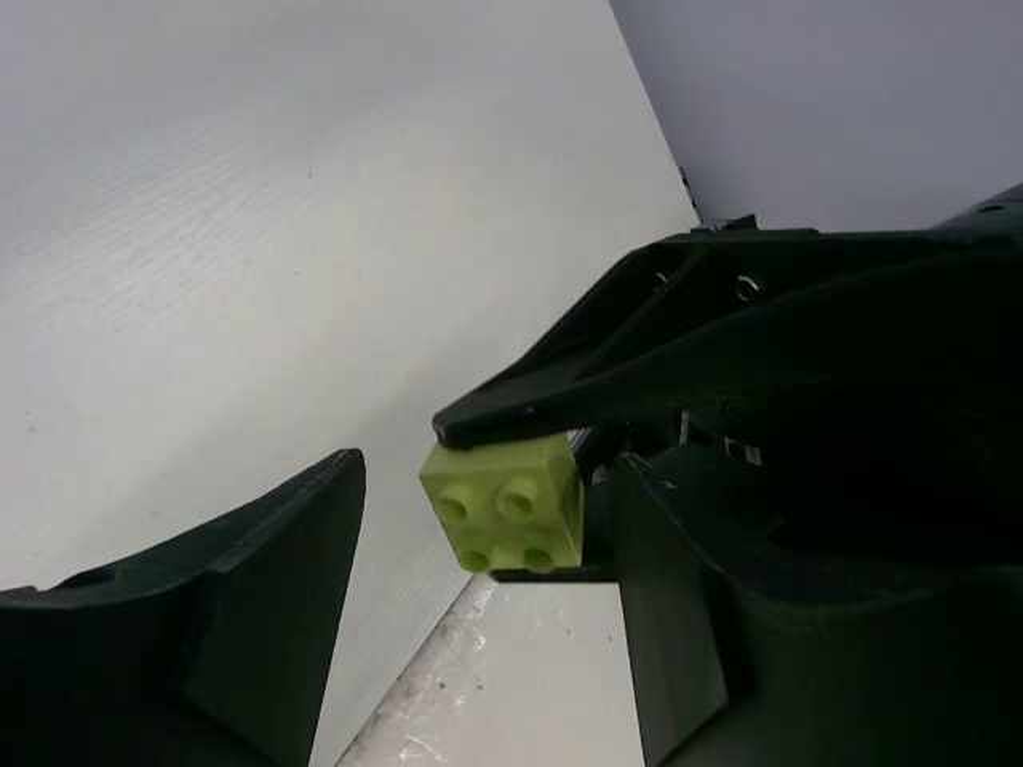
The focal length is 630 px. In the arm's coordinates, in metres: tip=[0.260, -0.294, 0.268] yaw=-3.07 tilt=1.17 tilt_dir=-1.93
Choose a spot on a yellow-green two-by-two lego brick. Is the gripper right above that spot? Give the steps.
Yellow-green two-by-two lego brick: pixel (502, 508)
Spot straight below the gripper: (481, 464)
Error right in the image ≈ -0.004 m
Error up in the image ≈ -0.010 m
Image right, in the arm's axes = (cos(yaw), sin(yaw)) = (cos(-3.07), sin(-3.07)) = (-0.997, -0.072)
Image up, in the arm's axes = (-sin(yaw), cos(yaw)) = (0.072, -0.997)
Move = error right × image right + error up × image up = -0.004 × (-0.997, -0.072) + (-0.010) × (0.072, -0.997) = (0.003, 0.010) m
Target = tip + move = (0.260, -0.294) + (0.003, 0.010) = (0.263, -0.284) m
Length of the move = √(0.003² + 0.010²) = 0.010 m
Lined up (within 0.02 m)? 0.010 < 0.02, so yes
